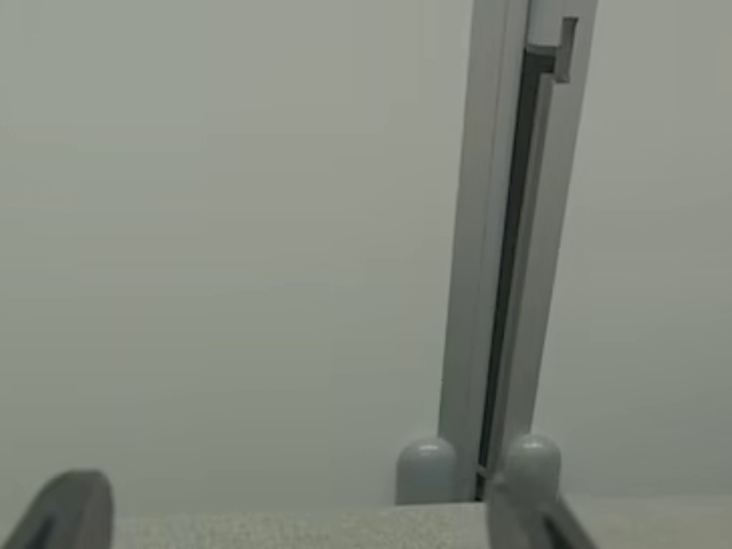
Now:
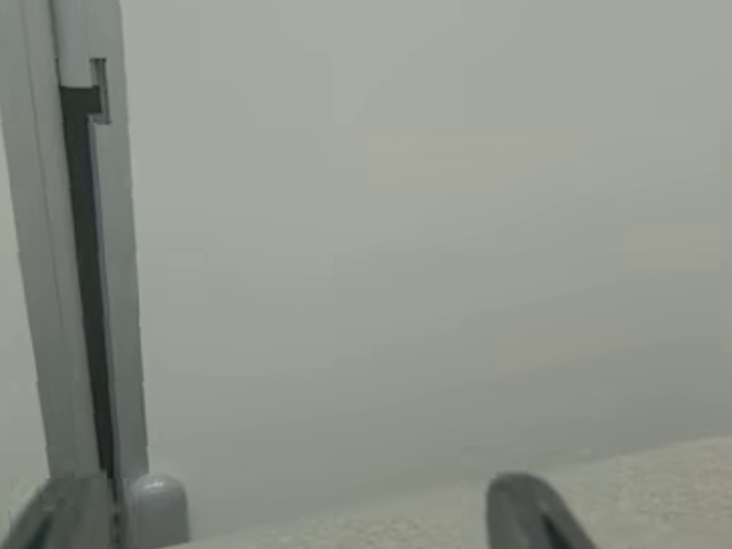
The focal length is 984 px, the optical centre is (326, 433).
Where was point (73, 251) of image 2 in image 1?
[503, 206]
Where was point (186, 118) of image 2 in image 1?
[640, 84]
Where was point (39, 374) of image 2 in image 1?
[448, 321]
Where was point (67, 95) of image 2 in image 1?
[530, 55]
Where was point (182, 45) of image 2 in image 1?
[652, 11]
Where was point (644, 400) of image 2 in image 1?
out of view
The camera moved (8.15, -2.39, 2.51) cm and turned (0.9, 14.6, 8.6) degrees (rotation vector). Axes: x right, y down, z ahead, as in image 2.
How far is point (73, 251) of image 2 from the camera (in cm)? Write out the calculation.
Match in image 1: (503, 206)
Lens distortion: small
Corrected for the turn = (503, 206) rotated by (-0.9, -14.6, -8.6) degrees = (217, 219)
Parallax in x = 217 - 73 = 144 px
Pixels from centre = 217 - 326 = -109 px
Depth = (focal length × move right - pixels from centre × move ahead) / parallax = (984 × 8.15 - (-109) × 2.51) / 144 = (8019.6 - (-273.59)) / 144 = 8293.19 / 144 = 57.6 cm
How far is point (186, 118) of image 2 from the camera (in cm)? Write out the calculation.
Match in image 1: (640, 84)
Lens distortion: small
Corrected for the turn = (640, 84) rotated by (-0.9, -14.6, -8.6) degrees = (328, 92)
Parallax in x = 328 - 186 = 142 px
Pixels from centre = 328 - 326 = 2 px
Depth = (focal length × move right - pixels from centre × move ahead) / parallax = (984 × 8.15 - 2 × 2.51) / 142 = (8019.6 - 5.02) / 142 = 8014.58 / 142 = 56.4 cm
